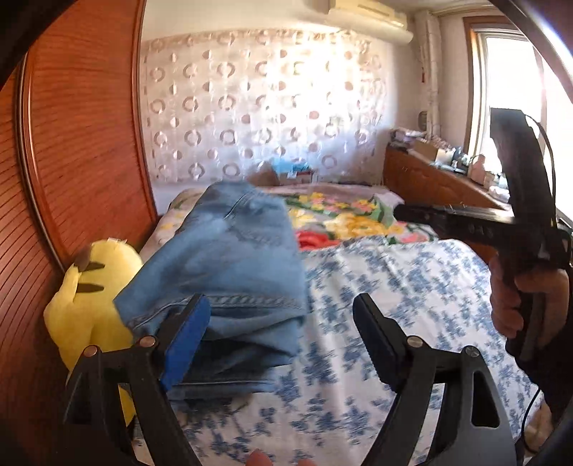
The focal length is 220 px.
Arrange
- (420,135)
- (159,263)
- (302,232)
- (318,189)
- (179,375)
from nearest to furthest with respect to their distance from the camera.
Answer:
1. (179,375)
2. (159,263)
3. (302,232)
4. (318,189)
5. (420,135)

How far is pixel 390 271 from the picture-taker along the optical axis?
35.0 cm

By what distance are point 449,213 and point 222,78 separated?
192.4 cm

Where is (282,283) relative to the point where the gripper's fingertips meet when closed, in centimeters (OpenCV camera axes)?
(0.2, 0.5, 7.8)

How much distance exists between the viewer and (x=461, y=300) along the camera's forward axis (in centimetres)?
28.1

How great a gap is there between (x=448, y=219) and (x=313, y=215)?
958 millimetres

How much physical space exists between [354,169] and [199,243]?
2073 millimetres

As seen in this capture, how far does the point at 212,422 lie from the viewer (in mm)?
159

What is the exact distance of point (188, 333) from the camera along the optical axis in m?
0.082

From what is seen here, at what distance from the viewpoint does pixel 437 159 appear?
1.367m

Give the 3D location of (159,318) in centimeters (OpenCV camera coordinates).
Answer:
(-8.9, 5.8, 14.0)

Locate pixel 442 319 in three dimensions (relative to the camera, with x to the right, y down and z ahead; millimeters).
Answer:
(246, 119, 256)

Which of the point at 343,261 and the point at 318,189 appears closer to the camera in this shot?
the point at 343,261

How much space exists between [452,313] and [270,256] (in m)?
0.303

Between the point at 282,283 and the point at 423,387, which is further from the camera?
the point at 282,283

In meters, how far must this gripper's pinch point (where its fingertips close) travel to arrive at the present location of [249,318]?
0.049

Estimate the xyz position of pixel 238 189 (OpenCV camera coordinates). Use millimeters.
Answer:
(-66, -79, 336)

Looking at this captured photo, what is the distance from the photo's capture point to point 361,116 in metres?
1.732

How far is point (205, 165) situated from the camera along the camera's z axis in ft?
5.931

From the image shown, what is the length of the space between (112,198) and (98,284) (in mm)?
460

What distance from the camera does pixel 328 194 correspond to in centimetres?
131.8

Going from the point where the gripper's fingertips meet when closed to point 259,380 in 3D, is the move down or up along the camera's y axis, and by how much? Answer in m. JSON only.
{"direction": "down", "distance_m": 0.088}

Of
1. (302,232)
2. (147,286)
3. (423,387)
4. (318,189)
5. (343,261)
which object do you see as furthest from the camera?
(318,189)

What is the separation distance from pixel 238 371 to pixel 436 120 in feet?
7.610

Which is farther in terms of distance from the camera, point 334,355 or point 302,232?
point 302,232

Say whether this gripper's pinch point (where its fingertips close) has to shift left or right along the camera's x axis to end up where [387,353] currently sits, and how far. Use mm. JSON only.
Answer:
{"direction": "right", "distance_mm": 39}

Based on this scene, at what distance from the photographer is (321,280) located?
336 mm
